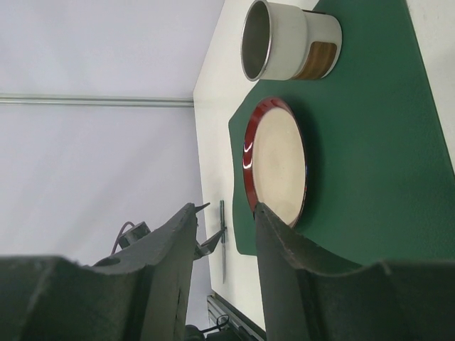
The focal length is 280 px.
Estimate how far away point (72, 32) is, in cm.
68.2
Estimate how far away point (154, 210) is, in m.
0.988
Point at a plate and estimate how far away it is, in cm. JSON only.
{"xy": [277, 167], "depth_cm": 40.3}
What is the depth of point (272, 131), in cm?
41.1
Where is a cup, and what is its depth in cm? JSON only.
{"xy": [288, 42], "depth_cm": 25.3}
